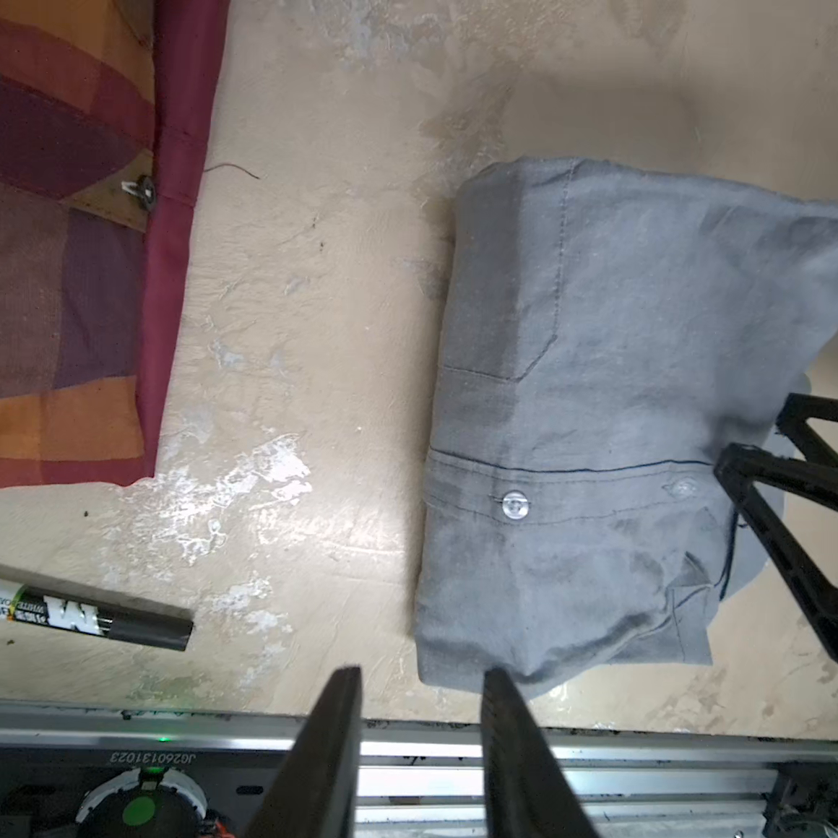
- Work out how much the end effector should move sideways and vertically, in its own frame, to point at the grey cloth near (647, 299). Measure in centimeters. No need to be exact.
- right by 10 cm, then up by 4 cm
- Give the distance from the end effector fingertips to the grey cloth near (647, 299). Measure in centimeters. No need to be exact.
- 17 cm
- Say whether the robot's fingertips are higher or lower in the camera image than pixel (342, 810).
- higher
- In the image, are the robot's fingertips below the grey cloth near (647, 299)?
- yes
